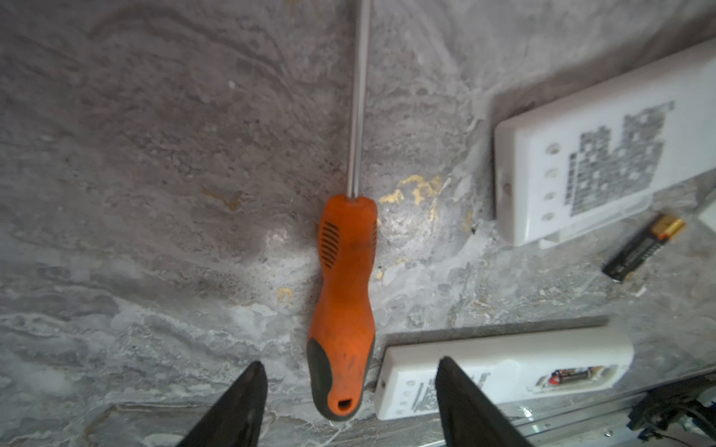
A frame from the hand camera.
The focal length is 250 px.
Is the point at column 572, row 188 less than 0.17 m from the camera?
yep
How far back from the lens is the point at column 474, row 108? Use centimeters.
9.3
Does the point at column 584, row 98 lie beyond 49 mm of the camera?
yep
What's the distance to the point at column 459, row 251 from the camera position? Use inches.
4.9
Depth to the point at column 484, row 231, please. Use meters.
0.122
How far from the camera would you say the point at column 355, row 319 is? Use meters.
0.100
